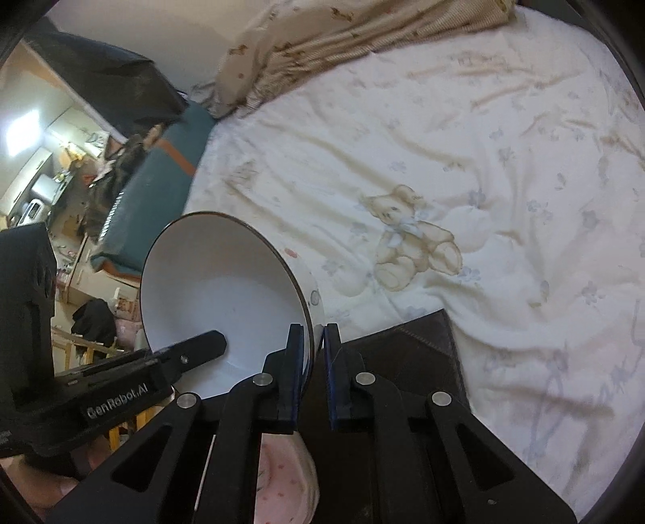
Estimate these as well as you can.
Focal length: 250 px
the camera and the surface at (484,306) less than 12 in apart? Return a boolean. True
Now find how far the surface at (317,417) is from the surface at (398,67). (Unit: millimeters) 628 mm
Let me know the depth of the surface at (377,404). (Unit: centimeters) 6.2 cm
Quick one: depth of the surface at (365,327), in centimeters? 25.1 cm
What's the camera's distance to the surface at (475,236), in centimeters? 20.1 cm
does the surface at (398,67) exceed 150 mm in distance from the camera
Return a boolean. True
